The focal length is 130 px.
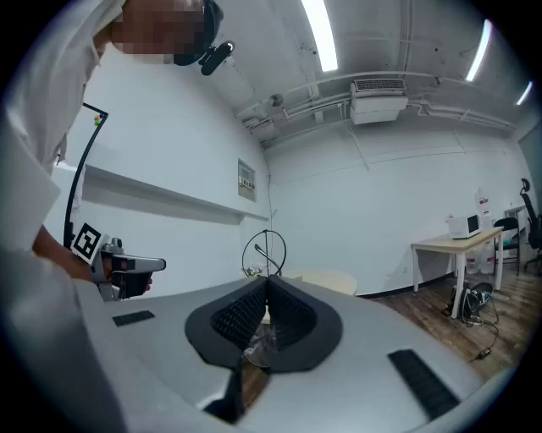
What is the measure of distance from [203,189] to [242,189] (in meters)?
0.712

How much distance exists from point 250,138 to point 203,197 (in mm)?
1644

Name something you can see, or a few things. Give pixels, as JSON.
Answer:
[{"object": "glasses", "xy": [264, 254]}]

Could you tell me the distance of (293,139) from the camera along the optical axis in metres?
2.416

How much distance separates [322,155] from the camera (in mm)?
2153

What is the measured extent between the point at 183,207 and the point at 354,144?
2.746m

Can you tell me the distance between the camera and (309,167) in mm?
2226

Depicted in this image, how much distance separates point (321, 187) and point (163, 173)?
2.117 metres

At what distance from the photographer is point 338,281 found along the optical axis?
0.829 meters

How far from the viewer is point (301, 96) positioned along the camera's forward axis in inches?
65.49

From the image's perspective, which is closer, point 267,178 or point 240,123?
point 240,123

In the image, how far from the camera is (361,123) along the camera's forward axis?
1.728 meters

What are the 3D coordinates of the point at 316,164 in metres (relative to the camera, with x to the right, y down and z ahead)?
(0.799, -0.926, 2.183)

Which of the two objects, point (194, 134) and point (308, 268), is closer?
point (194, 134)

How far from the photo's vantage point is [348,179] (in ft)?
6.295

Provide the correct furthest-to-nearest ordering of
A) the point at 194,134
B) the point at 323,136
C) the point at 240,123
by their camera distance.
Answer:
the point at 323,136 > the point at 240,123 > the point at 194,134

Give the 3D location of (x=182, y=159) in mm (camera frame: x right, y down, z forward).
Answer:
(-743, -462, 886)

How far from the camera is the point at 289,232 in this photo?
2201 millimetres
